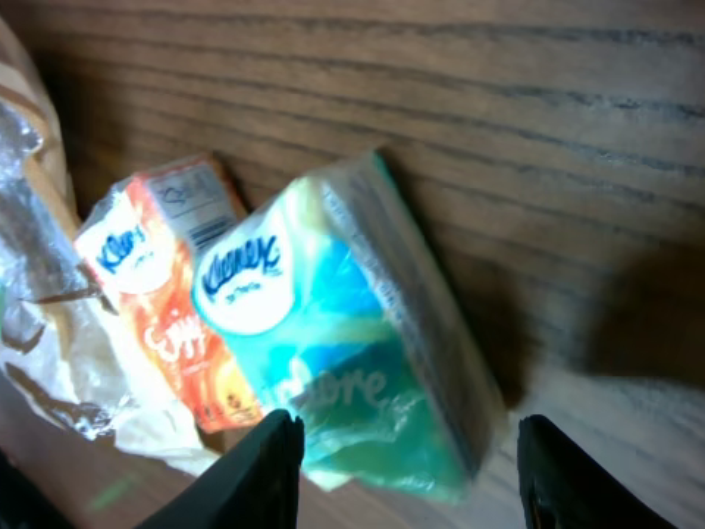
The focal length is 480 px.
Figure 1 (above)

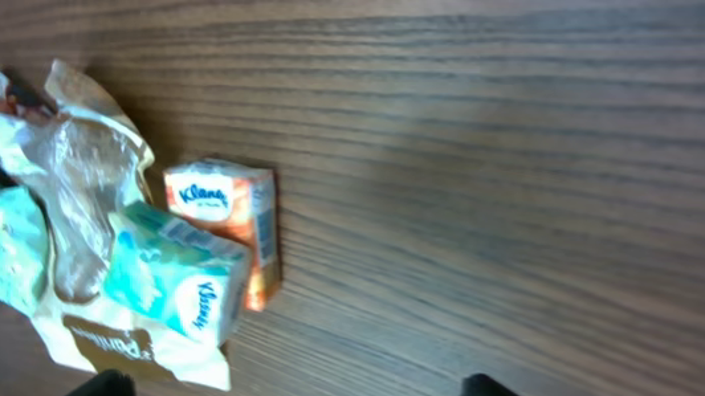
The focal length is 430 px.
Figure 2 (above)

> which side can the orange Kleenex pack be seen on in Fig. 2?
Left
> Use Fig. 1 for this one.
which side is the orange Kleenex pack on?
Left
